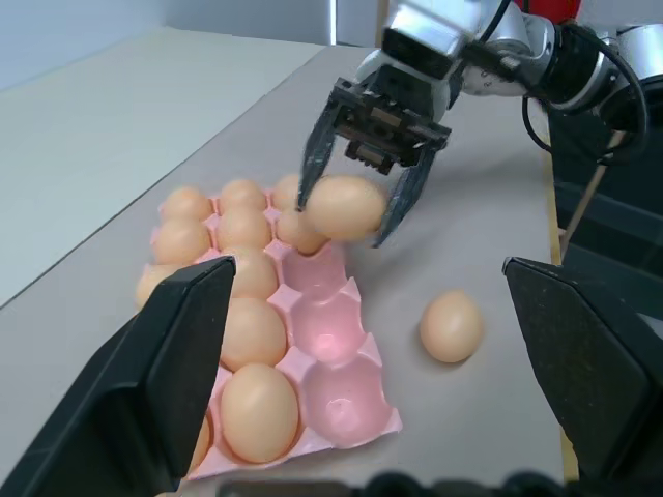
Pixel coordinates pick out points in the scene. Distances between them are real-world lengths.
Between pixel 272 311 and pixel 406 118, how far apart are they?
0.472 ft

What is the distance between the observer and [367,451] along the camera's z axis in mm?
214

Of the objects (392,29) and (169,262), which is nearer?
(392,29)

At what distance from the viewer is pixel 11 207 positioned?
0.38 m

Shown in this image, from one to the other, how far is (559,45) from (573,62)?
1.7 centimetres

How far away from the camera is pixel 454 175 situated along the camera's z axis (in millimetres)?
420

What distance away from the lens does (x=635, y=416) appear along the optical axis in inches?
2.40

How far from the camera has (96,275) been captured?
1.029 ft

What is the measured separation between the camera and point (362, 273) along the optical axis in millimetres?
314

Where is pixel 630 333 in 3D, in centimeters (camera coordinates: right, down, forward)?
(4.9, 1.4, 6.5)

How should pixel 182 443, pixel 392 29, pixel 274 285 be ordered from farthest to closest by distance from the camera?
pixel 274 285 → pixel 392 29 → pixel 182 443

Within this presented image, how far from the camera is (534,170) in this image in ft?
1.41

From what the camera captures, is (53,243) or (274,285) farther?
(53,243)

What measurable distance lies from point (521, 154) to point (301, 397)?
14.92 inches

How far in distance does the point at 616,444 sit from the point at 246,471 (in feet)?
0.62

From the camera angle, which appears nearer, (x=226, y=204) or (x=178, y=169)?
(x=226, y=204)

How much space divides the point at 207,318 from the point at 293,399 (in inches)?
5.42

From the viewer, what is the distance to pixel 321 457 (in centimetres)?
21.2

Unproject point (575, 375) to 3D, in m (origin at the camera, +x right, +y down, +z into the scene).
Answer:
(0.046, 0.023, 0.076)

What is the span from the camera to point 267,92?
597mm

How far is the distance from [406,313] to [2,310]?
28.6 centimetres

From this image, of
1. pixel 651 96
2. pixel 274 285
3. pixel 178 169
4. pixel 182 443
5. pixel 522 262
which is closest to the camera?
pixel 182 443

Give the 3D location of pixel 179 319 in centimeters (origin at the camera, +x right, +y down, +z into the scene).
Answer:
(-2.6, 1.2, 6.9)
